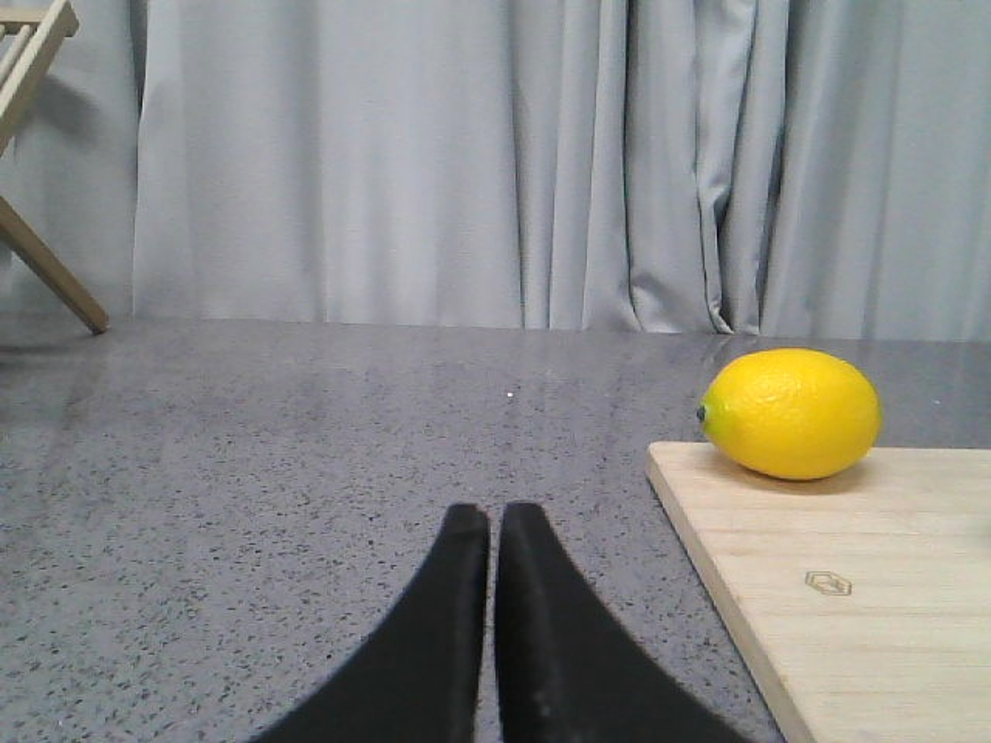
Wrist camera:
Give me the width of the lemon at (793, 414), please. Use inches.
approx. 3.4 in
